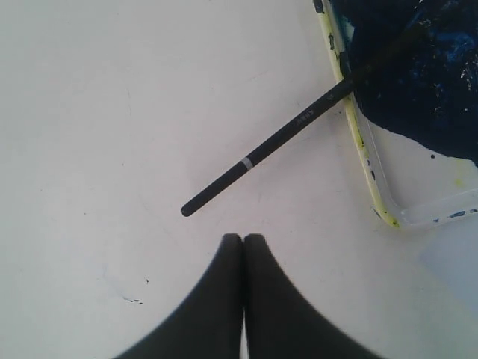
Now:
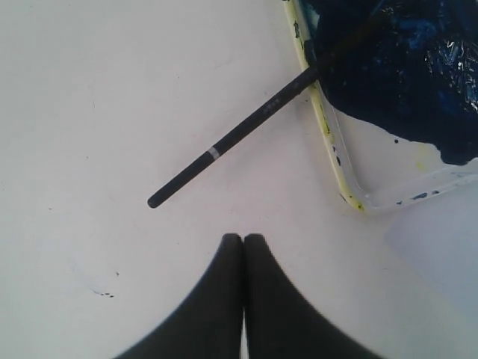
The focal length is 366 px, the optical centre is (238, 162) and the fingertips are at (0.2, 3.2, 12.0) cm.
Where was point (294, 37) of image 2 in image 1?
[329, 49]
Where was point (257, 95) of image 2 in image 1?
[290, 107]
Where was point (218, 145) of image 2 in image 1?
[251, 155]
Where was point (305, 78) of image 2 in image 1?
[339, 90]
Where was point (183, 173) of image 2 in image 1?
[216, 183]
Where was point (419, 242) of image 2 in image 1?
[456, 262]
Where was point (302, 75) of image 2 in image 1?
[336, 87]
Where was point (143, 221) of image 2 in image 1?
[175, 230]
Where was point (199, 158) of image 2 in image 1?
[233, 167]
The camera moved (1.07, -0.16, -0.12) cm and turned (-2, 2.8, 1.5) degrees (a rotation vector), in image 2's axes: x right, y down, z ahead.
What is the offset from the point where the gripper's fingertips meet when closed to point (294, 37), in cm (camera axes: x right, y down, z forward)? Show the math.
In image 1: (329, 49)
Lens distortion: small
With the camera's turn undone = (329, 49) rotated by (2, -2.8, -1.5) degrees = (308, 34)
Parallax in x = 308 - 294 = 14 px
Pixels from centre = 308 - 238 = 70 px
Depth = (focal length * move right - pixels from centre * move ahead) / parallax = (366 * 1.07 - 70 * (-0.12)) / 14 = (391.62 - (-8.4)) / 14 = 400.02 / 14 = 28.6 cm
Right of the camera = (x - centre x) * depth / focal length = (294 - 238) * 28.6 / 366 = 4.4 cm
Down from the camera = (y - centre y) * depth / focal length = (37 - 162) * 28.6 / 366 = -9.8 cm
Offset = (right, down, depth) - fingertips = (4.4, -9.8, 28.6) - (0.2, 3.2, 12.0) = (4.2, -13.0, 16.6) cm
Would closing now pinch that exact spot? no
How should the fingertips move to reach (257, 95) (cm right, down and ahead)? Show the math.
In image 1: (290, 107)
Lens distortion: small
With the camera's turn undone = (290, 107) rotated by (2, -2.8, -1.5) degrees = (270, 93)
Parallax in x = 270 - 257 = 13 px
Pixels from centre = 270 - 238 = 32 px
Depth = (focal length * move right - pixels from centre * move ahead) / parallax = (366 * 1.07 - 32 * (-0.12)) / 13 = (391.62 - (-3.84)) / 13 = 395.46 / 13 = 30.4 cm
Right of the camera = (x - centre x) * depth / focal length = (257 - 238) * 30.4 / 366 = 1.6 cm
Down from the camera = (y - centre y) * depth / focal length = (95 - 162) * 30.4 / 366 = -5.6 cm
Offset = (right, down, depth) - fingertips = (1.6, -5.6, 30.4) - (0.2, 3.2, 12.0) = (1.4, -8.8, 18.4) cm
Would closing now pinch that exact spot? no
